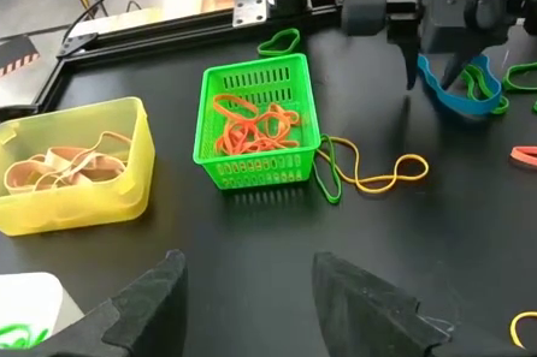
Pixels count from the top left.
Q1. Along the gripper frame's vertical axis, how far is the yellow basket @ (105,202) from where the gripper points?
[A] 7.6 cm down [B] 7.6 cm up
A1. A

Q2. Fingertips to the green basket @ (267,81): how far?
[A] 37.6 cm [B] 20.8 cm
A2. A

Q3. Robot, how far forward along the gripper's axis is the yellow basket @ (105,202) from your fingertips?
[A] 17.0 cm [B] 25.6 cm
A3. B

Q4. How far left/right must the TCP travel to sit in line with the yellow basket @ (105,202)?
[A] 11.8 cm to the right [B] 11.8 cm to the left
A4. B

